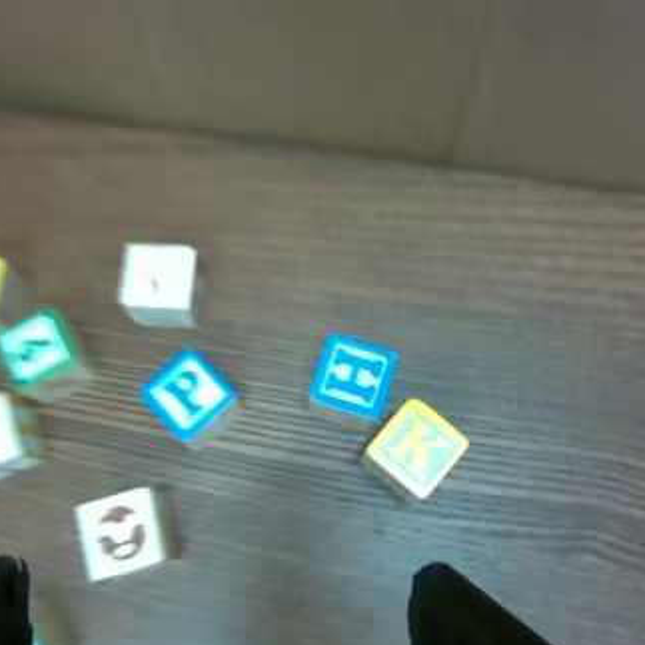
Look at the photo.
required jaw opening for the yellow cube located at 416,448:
29 mm
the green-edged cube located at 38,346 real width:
34 mm
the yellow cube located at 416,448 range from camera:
255 mm
